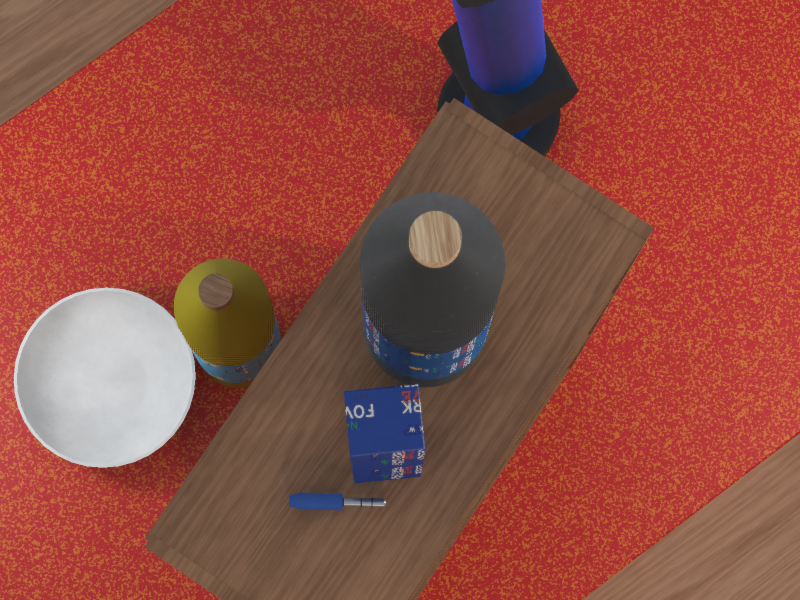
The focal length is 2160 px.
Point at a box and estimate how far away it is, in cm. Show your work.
Location: (385, 433)
Edge pixels: (348, 437), (422, 430)
Size in the image = sqrt((422 - 348)**2 + (437 - 430)**2) = 74 px
Real size ~ 4.6 cm
Depth = focal length * real size / size in the image = 2160 * 4.6 / 74 = 134.3 cm
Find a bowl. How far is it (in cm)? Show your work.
Location: (104, 377)
Edge pixels: (64, 298), (143, 457)
Size in the image = sqrt((143 - 64)**2 + (457 - 298)**2) = 178 px
Real size ~ 17.7 cm
Depth = focal length * real size / size in the image = 2160 * 17.7 / 178 = 214.8 cm
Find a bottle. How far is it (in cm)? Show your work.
Location: (227, 320)
Edge pixels: (189, 344), (270, 298)
Size in the image = sqrt((270 - 189)**2 + (344 - 298)**2) = 93 px
Real size ~ 8.4 cm
Depth = focal length * real size / size in the image = 2160 * 8.4 / 93 = 195.1 cm
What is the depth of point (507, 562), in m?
2.150
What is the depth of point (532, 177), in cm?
155.0
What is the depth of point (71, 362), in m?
2.176
